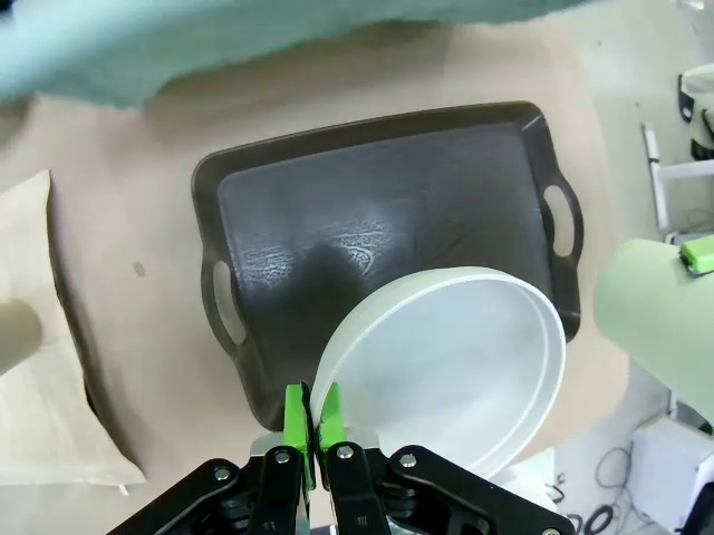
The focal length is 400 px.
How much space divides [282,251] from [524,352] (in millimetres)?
282

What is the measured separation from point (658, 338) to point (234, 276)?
0.36m

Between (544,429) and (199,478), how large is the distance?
1.682ft

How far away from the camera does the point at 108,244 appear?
37.8 cm

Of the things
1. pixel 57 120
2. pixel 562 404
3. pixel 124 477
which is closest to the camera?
pixel 57 120

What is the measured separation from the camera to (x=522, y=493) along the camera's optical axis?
0.58 m

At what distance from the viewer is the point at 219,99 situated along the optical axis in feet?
1.25

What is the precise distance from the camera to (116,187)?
374 millimetres

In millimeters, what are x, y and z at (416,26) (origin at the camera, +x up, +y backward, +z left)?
(289, -403, -79)

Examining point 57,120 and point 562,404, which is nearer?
point 57,120

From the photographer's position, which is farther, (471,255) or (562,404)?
(562,404)

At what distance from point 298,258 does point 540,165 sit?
29.8 cm

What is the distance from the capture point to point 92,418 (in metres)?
0.37

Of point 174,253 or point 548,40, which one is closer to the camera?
point 174,253

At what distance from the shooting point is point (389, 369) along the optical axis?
0.541 ft

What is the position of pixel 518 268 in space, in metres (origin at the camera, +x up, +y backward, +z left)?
(0.009, -0.441, -0.196)

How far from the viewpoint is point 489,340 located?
0.17m

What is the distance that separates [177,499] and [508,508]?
0.264ft

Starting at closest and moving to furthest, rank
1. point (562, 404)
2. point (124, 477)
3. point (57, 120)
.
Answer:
point (57, 120) < point (124, 477) < point (562, 404)

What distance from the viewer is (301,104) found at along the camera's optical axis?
1.296ft

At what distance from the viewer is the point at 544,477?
633 millimetres

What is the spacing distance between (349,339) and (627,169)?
184.4cm

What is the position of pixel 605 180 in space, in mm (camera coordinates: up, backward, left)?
(128, -456, -343)
